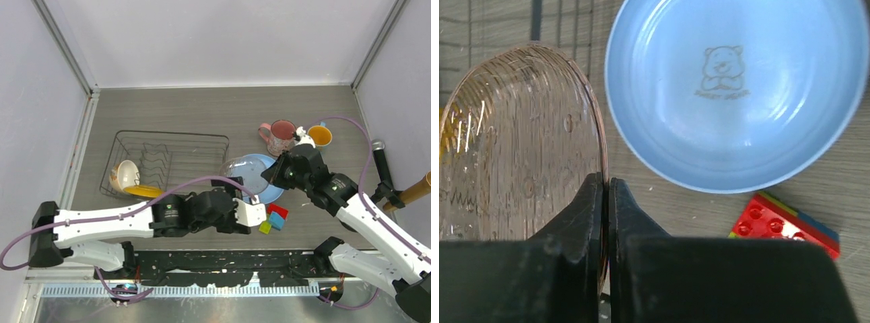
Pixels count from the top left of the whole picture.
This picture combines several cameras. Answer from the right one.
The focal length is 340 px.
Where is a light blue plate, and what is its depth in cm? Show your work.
Pixel: (737, 75)
Edges: (606, 75), (867, 75)
Apparent size = 867 − 606 = 261 px
Real size ≈ 19.6 cm
Distance from the camera = focal length × real size / apparent size = 340 × 19.6 / 261 = 25.5 cm
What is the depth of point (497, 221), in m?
0.187
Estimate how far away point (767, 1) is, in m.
0.259
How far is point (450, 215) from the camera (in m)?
0.198
